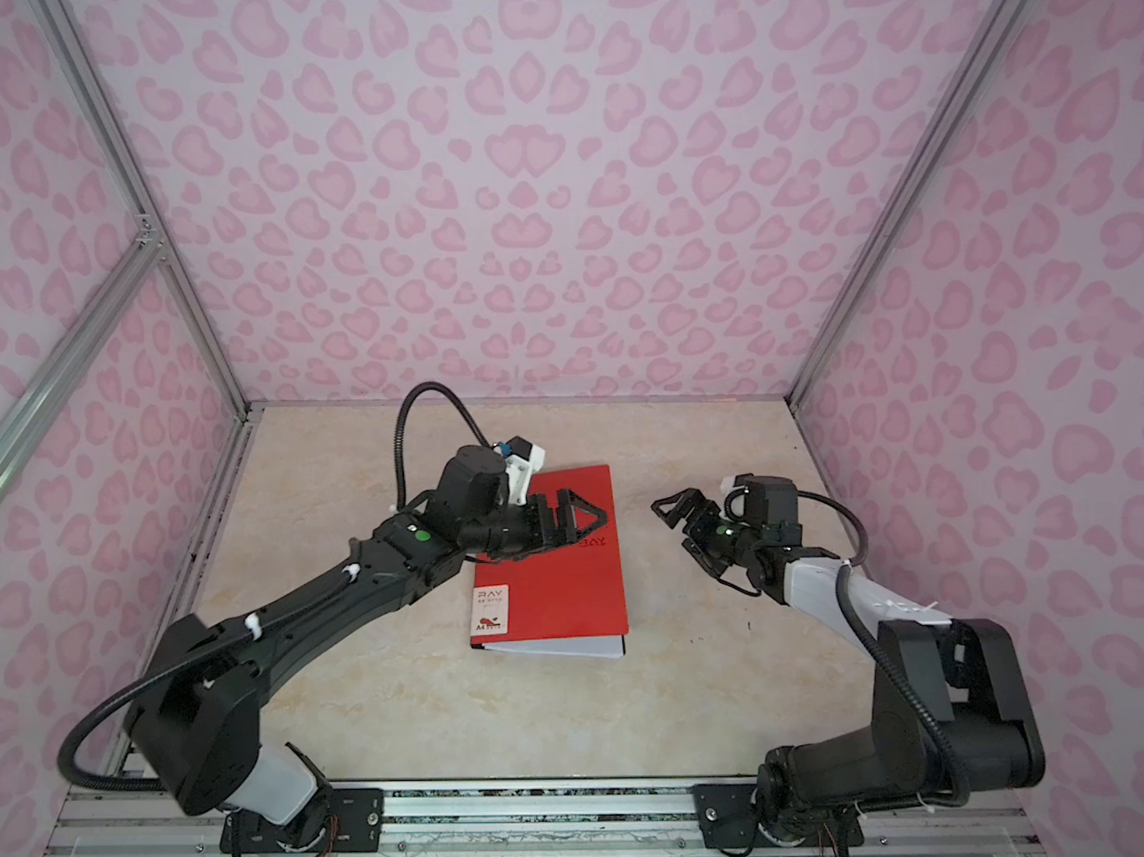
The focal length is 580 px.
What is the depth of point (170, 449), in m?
1.04
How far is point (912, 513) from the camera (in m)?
0.95
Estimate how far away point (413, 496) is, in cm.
63.9
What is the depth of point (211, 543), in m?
1.05
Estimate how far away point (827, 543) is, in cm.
101.0
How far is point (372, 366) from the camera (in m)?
1.20
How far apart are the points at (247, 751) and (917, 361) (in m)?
1.08
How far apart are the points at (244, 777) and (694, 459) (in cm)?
93.2
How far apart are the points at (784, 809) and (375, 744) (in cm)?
51.8
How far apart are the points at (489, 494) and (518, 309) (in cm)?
57.5
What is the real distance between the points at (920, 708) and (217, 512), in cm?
106.3
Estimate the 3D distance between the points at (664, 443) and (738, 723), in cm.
53.1
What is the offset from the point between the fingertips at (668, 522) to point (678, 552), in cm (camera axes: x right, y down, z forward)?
3.7, 6.0, 6.8
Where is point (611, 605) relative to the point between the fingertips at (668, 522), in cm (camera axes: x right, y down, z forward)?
-10.2, 12.1, -4.7
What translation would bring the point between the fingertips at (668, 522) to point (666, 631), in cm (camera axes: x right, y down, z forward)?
-0.9, 17.0, -1.6
